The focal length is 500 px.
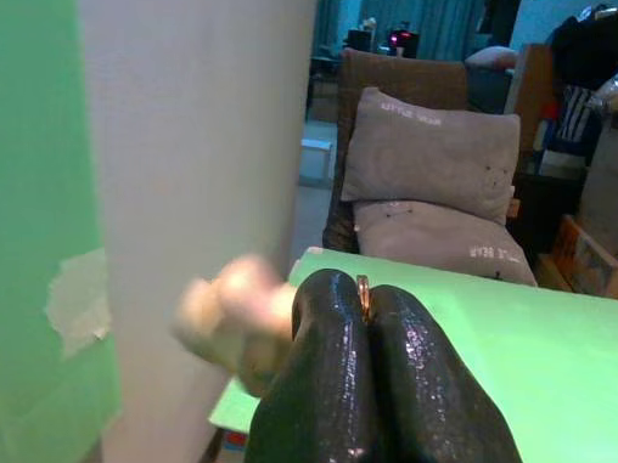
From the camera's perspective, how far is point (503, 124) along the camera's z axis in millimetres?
1124

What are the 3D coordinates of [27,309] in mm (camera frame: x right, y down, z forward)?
(-121, 33, 214)

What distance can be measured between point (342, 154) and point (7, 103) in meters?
0.962

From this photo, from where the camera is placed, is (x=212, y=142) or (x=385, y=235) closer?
(x=212, y=142)

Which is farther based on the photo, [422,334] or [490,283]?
[490,283]

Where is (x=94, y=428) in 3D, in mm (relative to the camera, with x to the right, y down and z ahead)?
(-128, 118, 294)

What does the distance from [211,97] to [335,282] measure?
0.388 meters

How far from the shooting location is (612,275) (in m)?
1.135

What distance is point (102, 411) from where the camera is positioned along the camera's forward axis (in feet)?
0.987

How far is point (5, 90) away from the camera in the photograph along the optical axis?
0.189m

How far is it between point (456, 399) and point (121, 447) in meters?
0.365

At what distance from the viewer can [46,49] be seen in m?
0.208

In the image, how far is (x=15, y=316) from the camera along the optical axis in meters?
0.207

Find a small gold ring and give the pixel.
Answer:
[360, 293]

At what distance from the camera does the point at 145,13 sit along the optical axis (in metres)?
0.308

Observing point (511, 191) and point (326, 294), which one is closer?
point (326, 294)

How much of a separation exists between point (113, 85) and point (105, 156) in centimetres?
4.0

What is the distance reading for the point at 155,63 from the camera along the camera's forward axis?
13.07 inches
